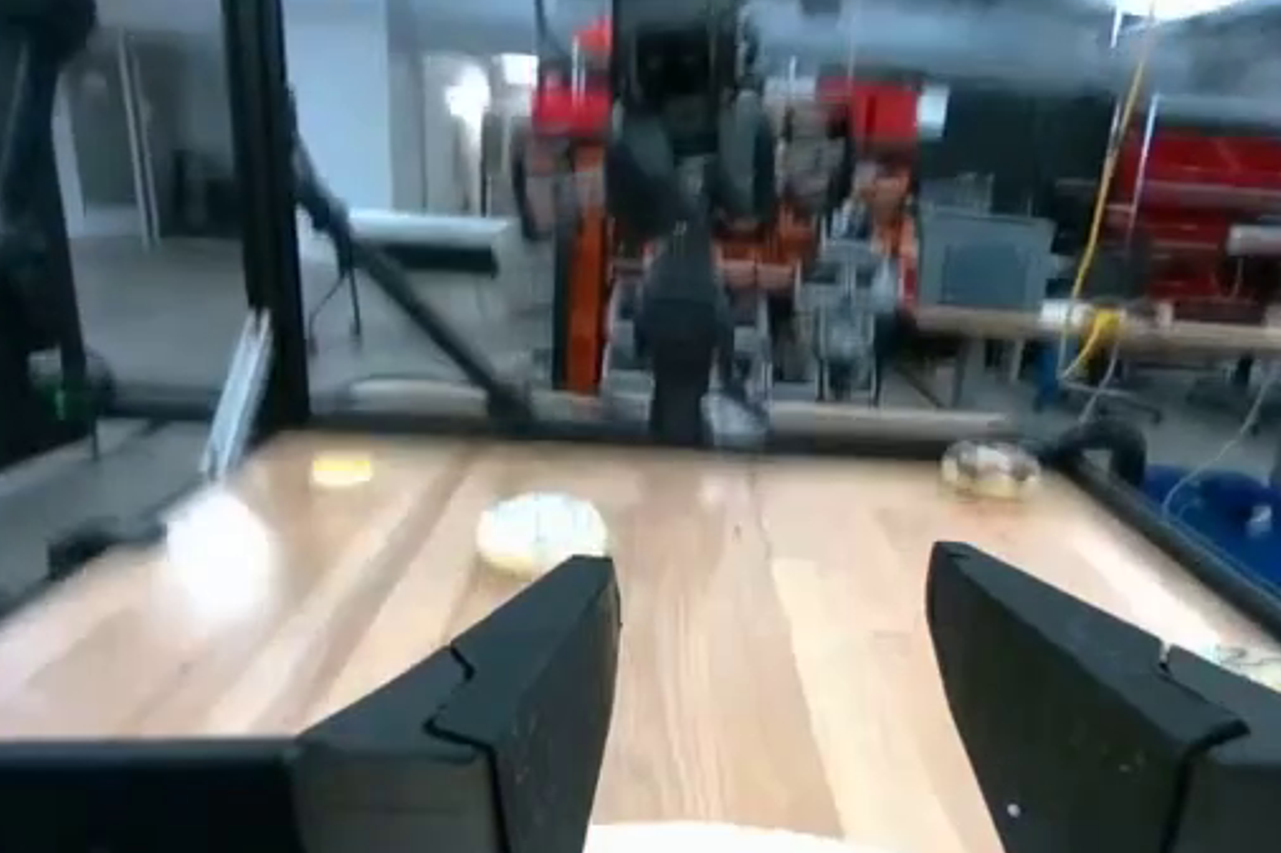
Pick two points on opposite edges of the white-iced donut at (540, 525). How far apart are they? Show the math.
True span ≈ 7.8 cm
Edge pixels: (476, 551), (597, 514)
Span in the image = √((597 - 476)² + (551 - 514)²) = 127 px
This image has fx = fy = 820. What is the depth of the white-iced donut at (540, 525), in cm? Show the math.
Distance = focal length × true span / span in the image = 820 × 7.8 / 127 = 50.4 cm
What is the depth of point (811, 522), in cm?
60.5
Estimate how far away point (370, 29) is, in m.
4.213
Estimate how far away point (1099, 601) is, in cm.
51.7
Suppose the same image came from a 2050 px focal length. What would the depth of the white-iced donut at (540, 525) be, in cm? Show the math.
Distance = focal length × true span / span in the image = 2050 × 7.8 / 127 = 125.9 cm
